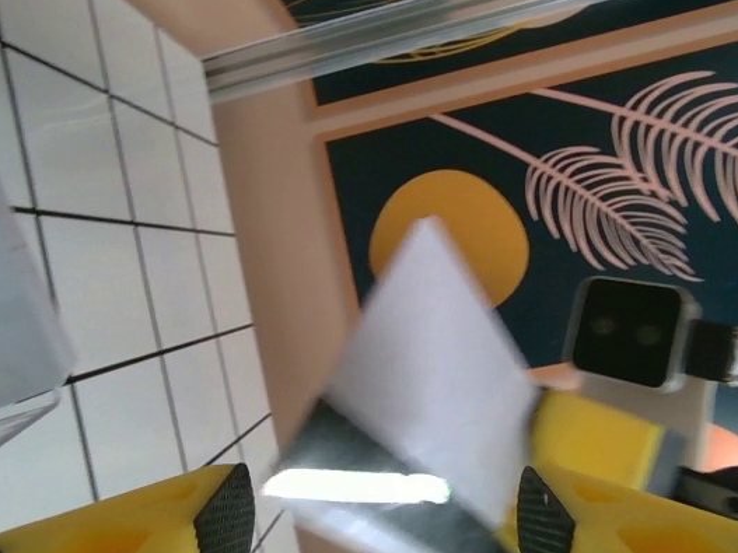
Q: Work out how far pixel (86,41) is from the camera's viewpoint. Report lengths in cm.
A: 40.8 cm, roughly.
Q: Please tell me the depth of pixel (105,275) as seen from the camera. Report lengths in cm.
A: 37.6 cm.
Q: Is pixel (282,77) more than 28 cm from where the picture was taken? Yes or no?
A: Yes
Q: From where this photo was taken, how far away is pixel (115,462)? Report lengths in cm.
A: Approximately 34.5 cm.
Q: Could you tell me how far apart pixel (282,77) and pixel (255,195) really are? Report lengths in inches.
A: It's about 5.5 in.
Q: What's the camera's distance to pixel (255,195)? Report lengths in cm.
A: Maybe 67.3 cm.
